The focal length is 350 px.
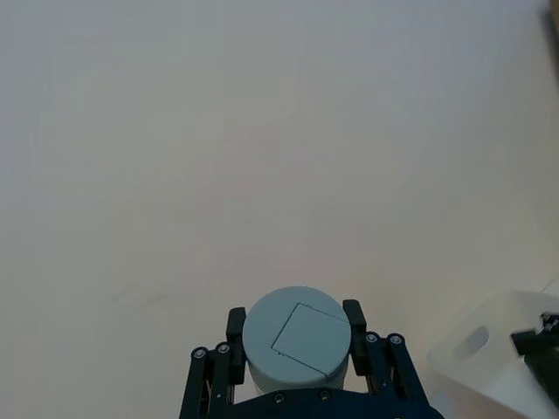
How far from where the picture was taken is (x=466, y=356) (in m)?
0.50

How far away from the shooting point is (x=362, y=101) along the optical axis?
1.652 feet

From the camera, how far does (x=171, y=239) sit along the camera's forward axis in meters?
0.39

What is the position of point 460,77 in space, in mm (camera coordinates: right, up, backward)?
(309, 219, -587)

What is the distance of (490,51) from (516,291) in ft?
1.39

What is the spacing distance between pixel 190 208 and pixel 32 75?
0.21 metres

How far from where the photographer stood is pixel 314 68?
0.47 m

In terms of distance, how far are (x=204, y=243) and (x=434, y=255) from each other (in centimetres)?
36.7

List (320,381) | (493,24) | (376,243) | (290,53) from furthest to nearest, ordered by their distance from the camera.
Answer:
(493,24)
(376,243)
(290,53)
(320,381)

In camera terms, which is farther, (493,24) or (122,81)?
(493,24)

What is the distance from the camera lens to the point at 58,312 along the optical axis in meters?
0.34

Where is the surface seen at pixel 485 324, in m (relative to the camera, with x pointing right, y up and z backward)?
(0.308, -0.181, -0.514)

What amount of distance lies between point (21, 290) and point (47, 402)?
115mm

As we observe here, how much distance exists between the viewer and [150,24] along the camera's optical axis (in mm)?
391

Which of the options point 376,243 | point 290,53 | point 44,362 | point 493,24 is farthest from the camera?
point 493,24

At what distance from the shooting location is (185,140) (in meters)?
0.40

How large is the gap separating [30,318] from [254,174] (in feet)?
0.92

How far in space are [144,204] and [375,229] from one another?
31.6 centimetres

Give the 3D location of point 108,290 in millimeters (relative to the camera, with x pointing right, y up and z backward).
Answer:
(-183, -91, -363)

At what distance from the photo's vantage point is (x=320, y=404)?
0.13 m

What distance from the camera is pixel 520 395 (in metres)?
0.48

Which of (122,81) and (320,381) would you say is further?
(122,81)

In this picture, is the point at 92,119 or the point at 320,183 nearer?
the point at 92,119
